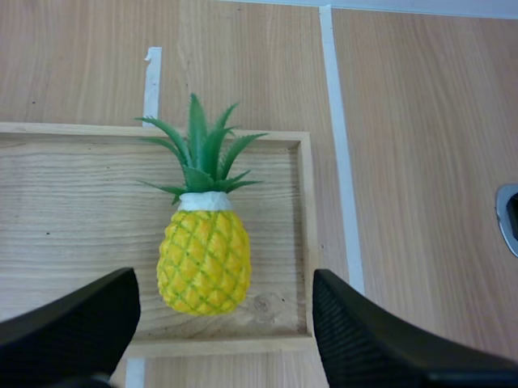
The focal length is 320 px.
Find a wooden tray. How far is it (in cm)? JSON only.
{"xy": [79, 220], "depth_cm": 23.0}
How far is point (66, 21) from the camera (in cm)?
28.2
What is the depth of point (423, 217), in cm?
26.7
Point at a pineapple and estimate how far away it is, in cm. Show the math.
Location: (204, 268)
Opposite edges: (198, 99), (223, 313)
Size in the image = √((223 - 198)² + (313 - 99)²) = 215 px
Physical size ≈ 12.7 cm
Depth = focal length · physical size / size in the image = 320 · 12.7 / 215 = 18.9 cm
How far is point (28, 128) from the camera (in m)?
0.229
